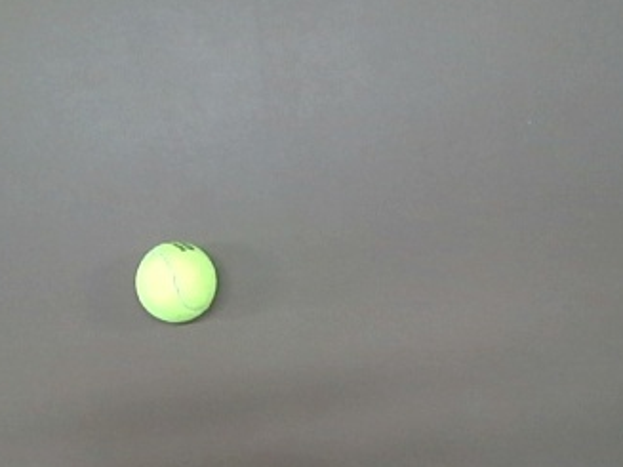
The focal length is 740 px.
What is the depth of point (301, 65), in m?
0.617
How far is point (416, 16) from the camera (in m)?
0.613
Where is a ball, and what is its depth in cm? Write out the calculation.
Pixel: (178, 281)
Endpoints: (134, 283), (218, 283)
Apparent size = 218 − 134 = 84 px
Real size ≈ 6.8 cm
Depth = focal length × real size ÷ apparent size = 740 × 6.8 ÷ 84 = 59.9 cm
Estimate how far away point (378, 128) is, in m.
0.625
